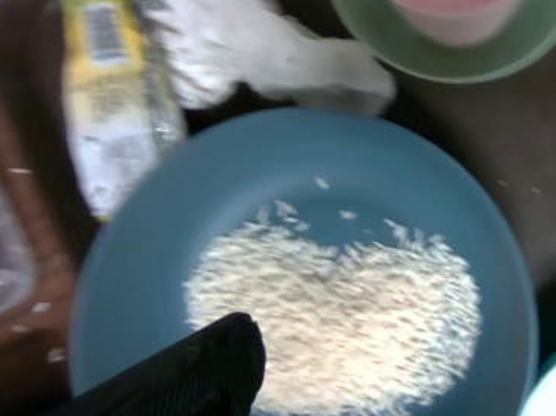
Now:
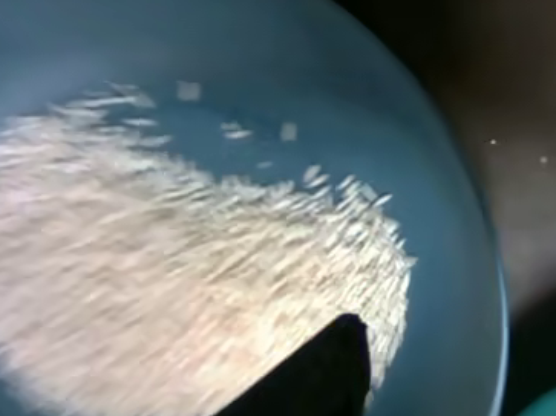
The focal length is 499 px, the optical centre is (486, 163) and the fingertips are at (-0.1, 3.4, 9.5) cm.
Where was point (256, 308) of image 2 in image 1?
[381, 321]
